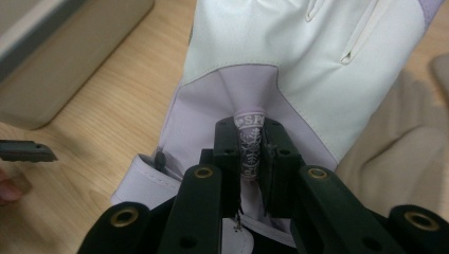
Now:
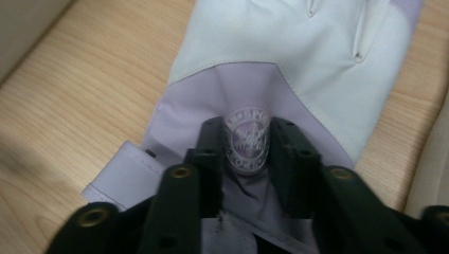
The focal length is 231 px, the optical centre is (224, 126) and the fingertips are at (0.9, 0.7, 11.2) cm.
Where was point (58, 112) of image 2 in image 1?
[104, 123]
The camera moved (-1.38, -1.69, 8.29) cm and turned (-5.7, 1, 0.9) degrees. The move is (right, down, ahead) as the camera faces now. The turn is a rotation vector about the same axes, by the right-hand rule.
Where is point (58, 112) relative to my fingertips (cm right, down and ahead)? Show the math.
Match in image 1: (104, 123)
Lens distortion: small
Corrected for the turn = (104, 123) rotated by (5.7, -1, -0.9) degrees = (98, 102)
Shift in x = 98 - 58 = 40 px
Pixels from centre = 98 - 224 = -126 px
Depth = (focal length × move right - pixels from centre × move ahead) / shift = (231 × (-1.38) - (-126) × 8.29) / 40 = (-318.78 - (-1044.54)) / 40 = 725.76 / 40 = 18.1 cm
Right of the camera = (x - centre x) × depth / focal length = (58 - 224) × 18.1 / 231 = -13.0 cm
Down from the camera = (y - centre y) × depth / focal length = (112 - 126) × 18.1 / 231 = -1.1 cm
From the fingertips = (right, down, depth) - fingertips = (-13.0, -1.1, 18.1) - (0.9, 0.7, 11.2) = (-13.9, -1.8, 6.9) cm
Would closing now pinch that exact spot? no
